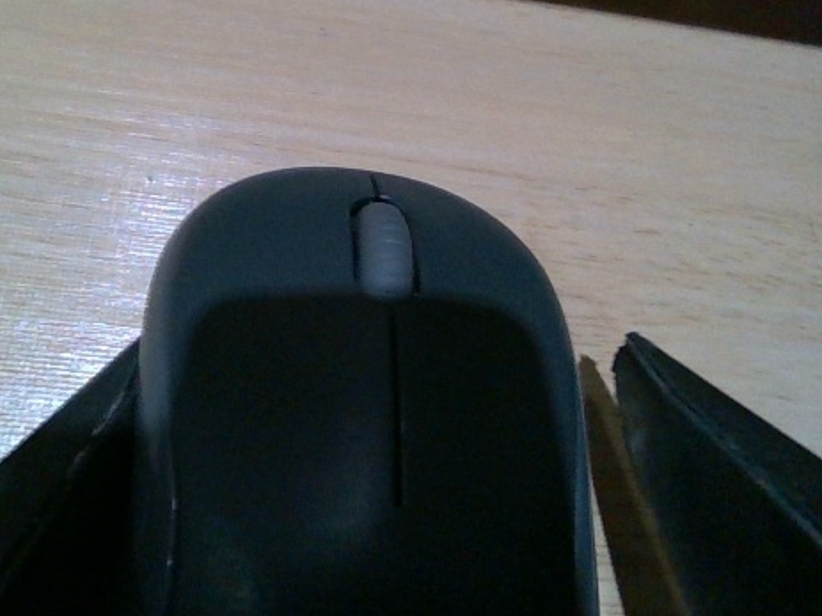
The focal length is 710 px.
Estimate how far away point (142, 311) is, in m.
0.110
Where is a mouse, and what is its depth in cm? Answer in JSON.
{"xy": [364, 442], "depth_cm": 7.6}
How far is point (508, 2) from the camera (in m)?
0.145
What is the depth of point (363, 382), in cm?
7.9
